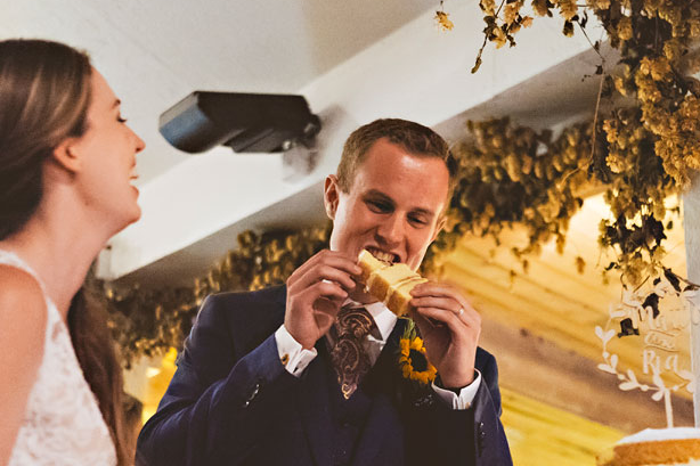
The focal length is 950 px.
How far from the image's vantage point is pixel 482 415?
1587mm

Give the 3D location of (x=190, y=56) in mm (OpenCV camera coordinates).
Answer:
(-791, -880, 4774)

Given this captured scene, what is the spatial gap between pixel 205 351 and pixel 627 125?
1.76m

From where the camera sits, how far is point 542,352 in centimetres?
664

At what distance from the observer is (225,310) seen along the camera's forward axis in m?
1.86

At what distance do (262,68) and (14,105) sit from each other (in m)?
3.80

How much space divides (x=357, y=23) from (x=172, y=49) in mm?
983

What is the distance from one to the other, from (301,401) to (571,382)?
5.46m

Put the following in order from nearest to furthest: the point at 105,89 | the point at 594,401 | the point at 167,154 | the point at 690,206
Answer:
the point at 105,89
the point at 690,206
the point at 167,154
the point at 594,401

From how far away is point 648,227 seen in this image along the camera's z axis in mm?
2937

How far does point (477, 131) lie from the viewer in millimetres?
3924

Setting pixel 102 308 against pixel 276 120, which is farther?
pixel 276 120

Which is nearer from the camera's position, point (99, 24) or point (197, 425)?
point (197, 425)

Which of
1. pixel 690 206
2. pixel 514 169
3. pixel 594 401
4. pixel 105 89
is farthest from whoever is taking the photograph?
pixel 594 401

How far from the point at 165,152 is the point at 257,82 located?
105 centimetres

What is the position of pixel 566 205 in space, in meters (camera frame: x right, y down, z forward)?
(0.88, -0.11, 3.84)

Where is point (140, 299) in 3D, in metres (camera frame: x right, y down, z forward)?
(-1.33, 0.42, 6.08)

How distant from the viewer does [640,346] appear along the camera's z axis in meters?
6.76

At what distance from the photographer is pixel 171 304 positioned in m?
6.03

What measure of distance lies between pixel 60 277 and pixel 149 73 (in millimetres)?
4056

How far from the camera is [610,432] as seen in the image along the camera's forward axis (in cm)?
745

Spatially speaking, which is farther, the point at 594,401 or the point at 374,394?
the point at 594,401

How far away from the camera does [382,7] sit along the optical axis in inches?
168
